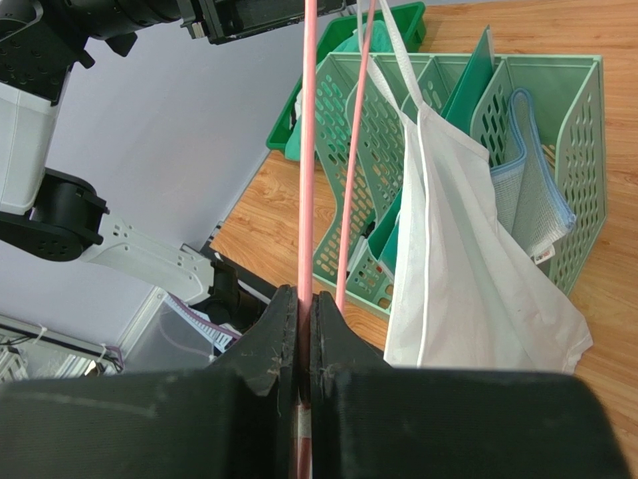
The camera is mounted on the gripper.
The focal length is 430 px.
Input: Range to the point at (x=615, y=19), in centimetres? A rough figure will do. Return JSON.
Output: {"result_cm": 69}
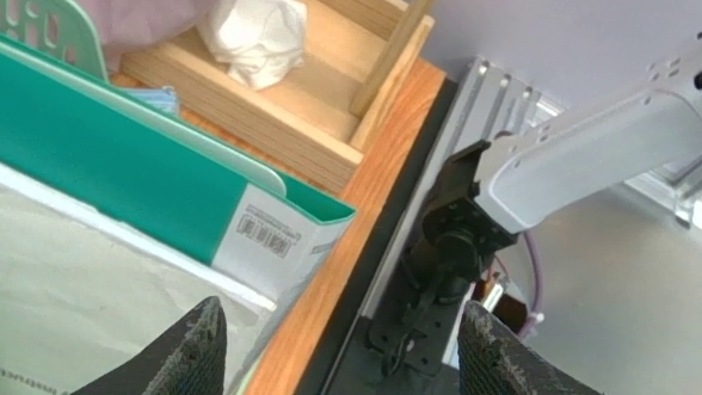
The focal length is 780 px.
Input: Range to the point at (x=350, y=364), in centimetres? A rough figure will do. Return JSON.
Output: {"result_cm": 65}
